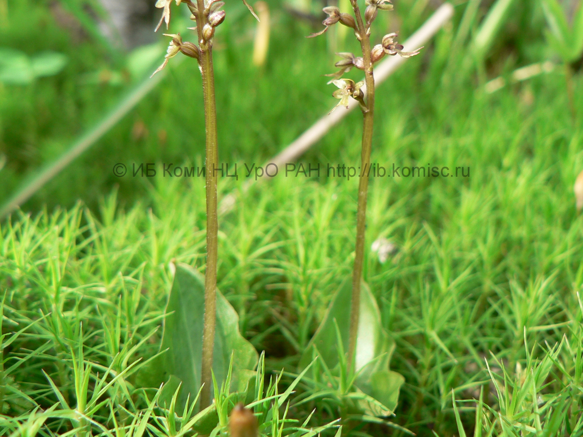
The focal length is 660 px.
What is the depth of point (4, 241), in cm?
15.2
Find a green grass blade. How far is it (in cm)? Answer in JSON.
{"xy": [81, 144], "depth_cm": 21.9}
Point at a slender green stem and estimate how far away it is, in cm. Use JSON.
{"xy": [210, 173], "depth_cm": 11.5}
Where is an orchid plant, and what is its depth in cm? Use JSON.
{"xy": [350, 85], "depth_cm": 11.6}
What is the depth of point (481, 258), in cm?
17.2
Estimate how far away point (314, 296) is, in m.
0.161
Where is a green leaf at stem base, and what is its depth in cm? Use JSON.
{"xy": [365, 351], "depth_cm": 13.9}
